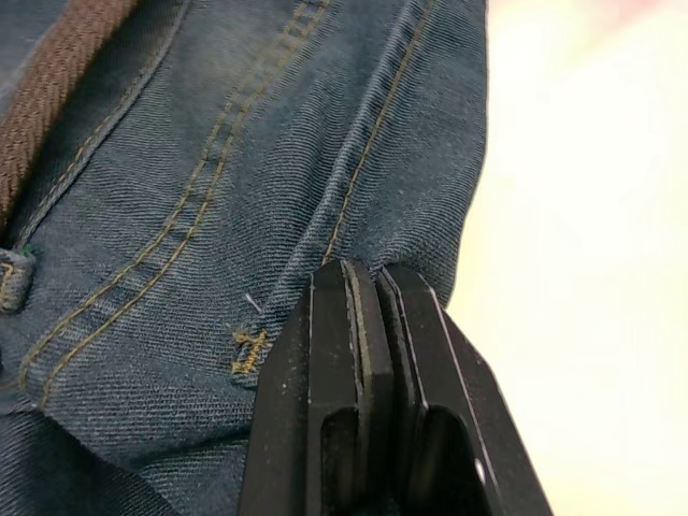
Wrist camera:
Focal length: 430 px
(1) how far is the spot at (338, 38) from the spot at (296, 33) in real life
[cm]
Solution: 1.5
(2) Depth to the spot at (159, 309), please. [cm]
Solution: 10.1
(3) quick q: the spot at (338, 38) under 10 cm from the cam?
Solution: nope
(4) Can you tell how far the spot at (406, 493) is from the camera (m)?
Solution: 0.061
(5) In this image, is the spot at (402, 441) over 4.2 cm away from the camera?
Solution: yep
